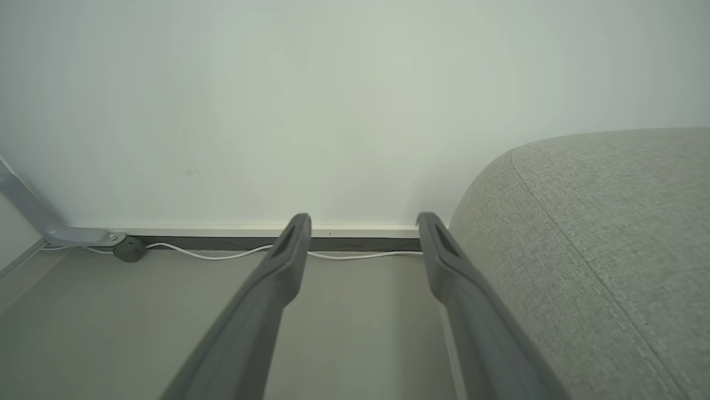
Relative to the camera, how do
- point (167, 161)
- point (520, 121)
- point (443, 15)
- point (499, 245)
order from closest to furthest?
point (499, 245) → point (443, 15) → point (520, 121) → point (167, 161)

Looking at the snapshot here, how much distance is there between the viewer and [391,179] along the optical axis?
44.6 centimetres

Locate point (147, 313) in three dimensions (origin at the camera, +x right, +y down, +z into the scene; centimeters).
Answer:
(-35.2, 19.6, 45.6)

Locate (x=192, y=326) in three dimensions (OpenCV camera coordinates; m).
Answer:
(-0.258, 0.205, 0.432)

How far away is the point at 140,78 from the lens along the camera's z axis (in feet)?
1.242

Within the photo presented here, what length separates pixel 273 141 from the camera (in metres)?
0.423

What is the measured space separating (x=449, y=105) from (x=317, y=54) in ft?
0.606

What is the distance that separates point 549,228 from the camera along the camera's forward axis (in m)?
0.160

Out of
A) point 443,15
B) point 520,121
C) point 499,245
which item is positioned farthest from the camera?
point 520,121

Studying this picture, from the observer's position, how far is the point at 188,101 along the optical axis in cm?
39.4

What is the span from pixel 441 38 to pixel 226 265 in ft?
1.697

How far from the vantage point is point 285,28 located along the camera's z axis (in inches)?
12.95

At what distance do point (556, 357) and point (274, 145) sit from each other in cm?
40.3

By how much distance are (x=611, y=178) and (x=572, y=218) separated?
1.60 inches

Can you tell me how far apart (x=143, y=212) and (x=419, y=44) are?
1.894 feet

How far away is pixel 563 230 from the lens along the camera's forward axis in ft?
0.502

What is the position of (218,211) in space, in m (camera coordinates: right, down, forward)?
(-0.257, 0.025, 0.518)

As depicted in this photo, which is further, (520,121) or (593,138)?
(520,121)

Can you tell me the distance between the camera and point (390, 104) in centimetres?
37.4

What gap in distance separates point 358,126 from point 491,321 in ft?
1.174

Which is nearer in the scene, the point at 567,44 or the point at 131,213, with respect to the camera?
the point at 567,44

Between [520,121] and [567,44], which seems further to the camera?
[520,121]

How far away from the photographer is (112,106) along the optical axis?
0.406 meters
